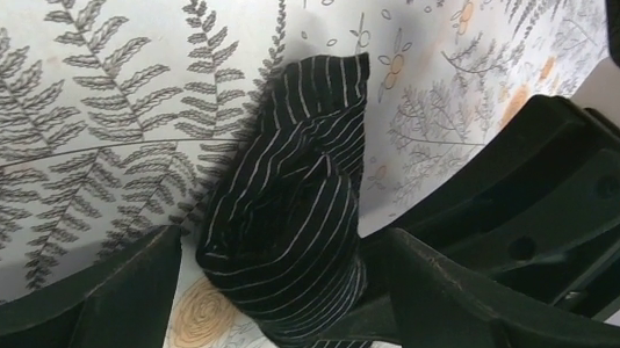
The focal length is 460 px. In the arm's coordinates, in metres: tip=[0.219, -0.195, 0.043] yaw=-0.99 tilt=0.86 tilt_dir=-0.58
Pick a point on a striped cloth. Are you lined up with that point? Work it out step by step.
Striped cloth: pixel (279, 236)
Going straight down, the gripper lands at: (280, 237)
Offset right in the image ≈ -0.003 m
Offset up in the image ≈ 0.003 m
Image right, in the arm's axes = (cos(yaw), sin(yaw)) = (cos(-0.99), sin(-0.99)) = (0.549, -0.836)
Image up, in the arm's axes = (-sin(yaw), cos(yaw)) = (0.836, 0.549)
Move = offset right × image right + offset up × image up = -0.003 × (0.549, -0.836) + 0.003 × (0.836, 0.549) = (0.001, 0.004) m
Target = tip + move = (0.219, -0.195) + (0.001, 0.004) = (0.220, -0.191) m
Distance to move = √(0.001² + 0.004²) = 0.004 m
Lined up (within 0.02 m)? 0.004 < 0.02, so yes
